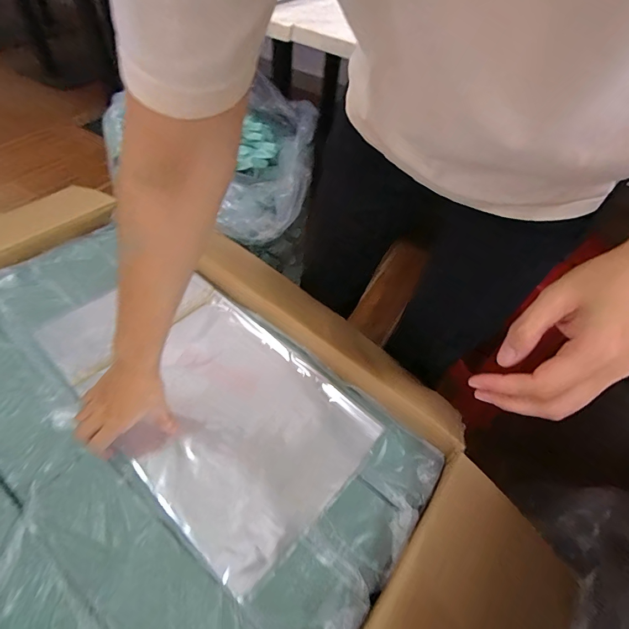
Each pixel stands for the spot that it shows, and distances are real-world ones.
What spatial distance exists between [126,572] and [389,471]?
31.8 cm

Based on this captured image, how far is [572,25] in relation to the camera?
14.2cm

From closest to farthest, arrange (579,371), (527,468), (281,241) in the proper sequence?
(579,371) → (527,468) → (281,241)

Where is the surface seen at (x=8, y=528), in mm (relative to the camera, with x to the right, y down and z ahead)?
(-337, 235, 409)

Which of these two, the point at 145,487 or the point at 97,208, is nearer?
the point at 145,487

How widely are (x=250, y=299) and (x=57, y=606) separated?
0.413 metres

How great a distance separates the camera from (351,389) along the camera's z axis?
0.547 m

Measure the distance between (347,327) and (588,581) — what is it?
45.3 cm

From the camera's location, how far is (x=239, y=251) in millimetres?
568

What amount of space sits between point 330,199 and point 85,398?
1.464 ft

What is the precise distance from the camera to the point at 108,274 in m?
0.658

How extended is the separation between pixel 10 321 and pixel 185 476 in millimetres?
379

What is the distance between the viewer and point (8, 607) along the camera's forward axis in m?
0.370

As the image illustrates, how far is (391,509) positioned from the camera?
454 millimetres

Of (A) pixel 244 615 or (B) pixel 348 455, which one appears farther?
(B) pixel 348 455

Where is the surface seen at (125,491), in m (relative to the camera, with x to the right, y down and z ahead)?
(-0.229, 0.214, 0.451)

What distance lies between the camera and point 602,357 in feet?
0.730

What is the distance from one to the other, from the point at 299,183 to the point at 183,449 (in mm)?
675

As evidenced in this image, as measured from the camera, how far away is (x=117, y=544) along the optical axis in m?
0.413

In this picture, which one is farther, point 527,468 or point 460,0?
point 527,468

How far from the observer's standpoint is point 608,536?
48.9cm

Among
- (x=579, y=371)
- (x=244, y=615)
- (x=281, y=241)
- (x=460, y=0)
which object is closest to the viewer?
(x=460, y=0)

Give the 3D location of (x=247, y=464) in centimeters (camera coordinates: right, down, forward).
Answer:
(-8.7, 19.5, 48.5)
